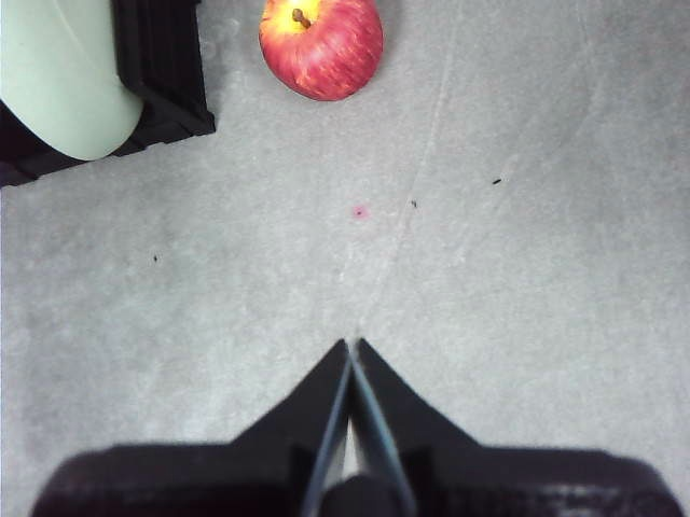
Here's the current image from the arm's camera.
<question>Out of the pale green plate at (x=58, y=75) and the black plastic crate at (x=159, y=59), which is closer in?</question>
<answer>The pale green plate</answer>
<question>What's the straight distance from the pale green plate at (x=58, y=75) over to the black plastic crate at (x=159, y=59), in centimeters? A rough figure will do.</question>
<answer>~8 cm</answer>
